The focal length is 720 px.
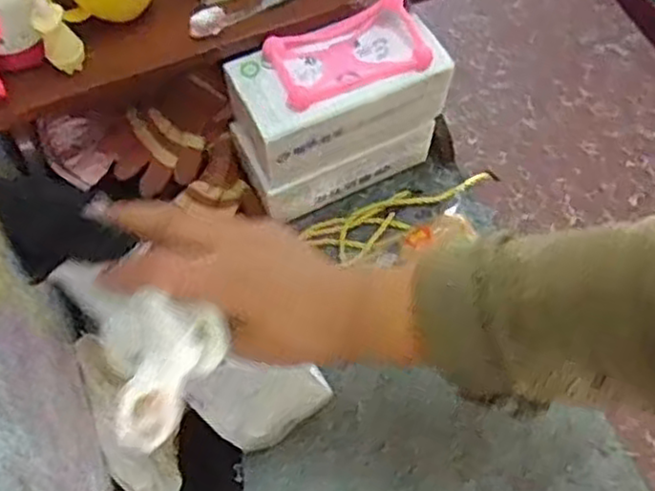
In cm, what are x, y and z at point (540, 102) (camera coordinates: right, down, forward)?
(47.1, -31.6, 156.5)

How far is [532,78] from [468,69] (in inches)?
5.74

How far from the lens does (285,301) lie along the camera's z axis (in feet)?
1.345

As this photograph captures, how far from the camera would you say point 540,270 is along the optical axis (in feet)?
1.200

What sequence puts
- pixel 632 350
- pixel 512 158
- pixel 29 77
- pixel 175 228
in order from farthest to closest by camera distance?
pixel 512 158 > pixel 29 77 > pixel 175 228 > pixel 632 350

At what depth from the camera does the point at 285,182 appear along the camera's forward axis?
64.2 cm

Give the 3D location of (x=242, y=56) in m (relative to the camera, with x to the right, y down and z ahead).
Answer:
(-0.073, -0.164, 0.617)

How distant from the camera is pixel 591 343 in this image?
1.179 ft

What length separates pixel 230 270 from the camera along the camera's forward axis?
1.332ft

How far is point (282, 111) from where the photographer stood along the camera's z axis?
0.586m

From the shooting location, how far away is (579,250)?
362mm

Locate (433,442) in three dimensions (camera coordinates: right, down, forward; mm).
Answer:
(92, 171, 635)

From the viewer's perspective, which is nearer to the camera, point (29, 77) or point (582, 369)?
point (582, 369)

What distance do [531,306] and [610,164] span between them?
121.8cm

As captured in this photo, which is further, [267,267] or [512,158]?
[512,158]

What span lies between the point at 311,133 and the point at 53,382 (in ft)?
0.918

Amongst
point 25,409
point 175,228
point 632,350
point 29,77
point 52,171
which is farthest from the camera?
point 52,171

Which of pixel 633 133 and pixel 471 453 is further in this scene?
pixel 633 133

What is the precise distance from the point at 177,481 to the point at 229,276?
0.919ft

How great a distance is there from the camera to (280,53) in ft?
2.007

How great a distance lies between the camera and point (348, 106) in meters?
0.593

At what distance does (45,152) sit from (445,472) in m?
0.481

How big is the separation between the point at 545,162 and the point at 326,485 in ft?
3.449
